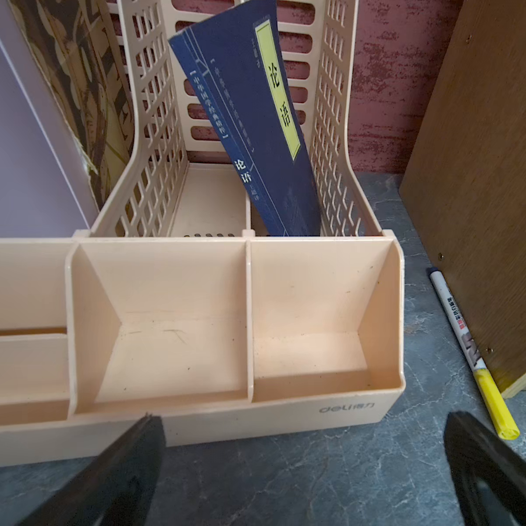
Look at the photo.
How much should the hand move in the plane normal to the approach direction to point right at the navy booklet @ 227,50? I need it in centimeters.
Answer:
4.4 centimeters left / 11.2 centimeters up
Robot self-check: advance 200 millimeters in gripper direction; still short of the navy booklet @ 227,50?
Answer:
no
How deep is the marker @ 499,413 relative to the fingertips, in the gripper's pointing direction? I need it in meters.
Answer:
around 0.068 meters
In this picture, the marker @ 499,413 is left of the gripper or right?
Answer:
right
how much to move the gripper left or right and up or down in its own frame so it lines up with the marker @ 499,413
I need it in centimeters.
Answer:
12.7 centimeters right / 8.2 centimeters down
